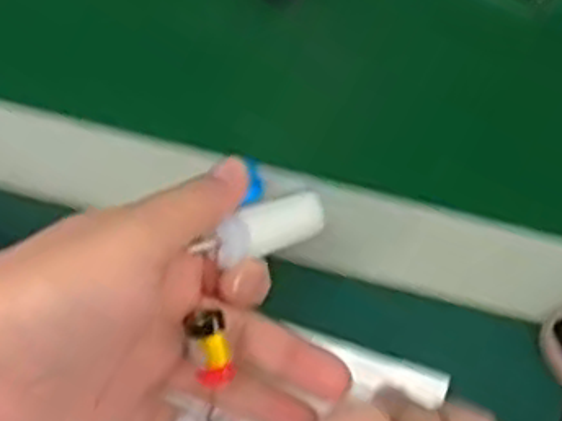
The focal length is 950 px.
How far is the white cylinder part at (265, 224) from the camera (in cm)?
35.9
